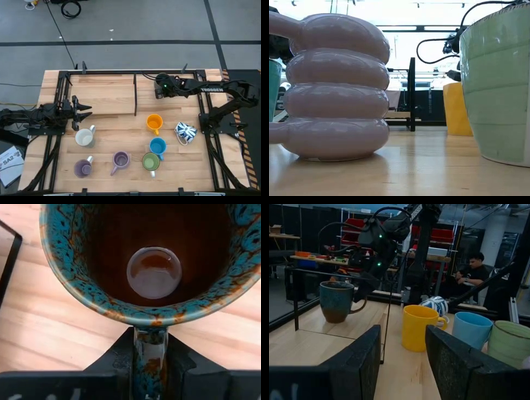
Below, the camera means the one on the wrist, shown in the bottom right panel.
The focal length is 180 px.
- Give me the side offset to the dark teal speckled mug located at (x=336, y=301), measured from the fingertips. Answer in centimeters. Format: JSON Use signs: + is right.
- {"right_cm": -16.3}
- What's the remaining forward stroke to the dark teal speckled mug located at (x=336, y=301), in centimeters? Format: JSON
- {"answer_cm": 36.7}
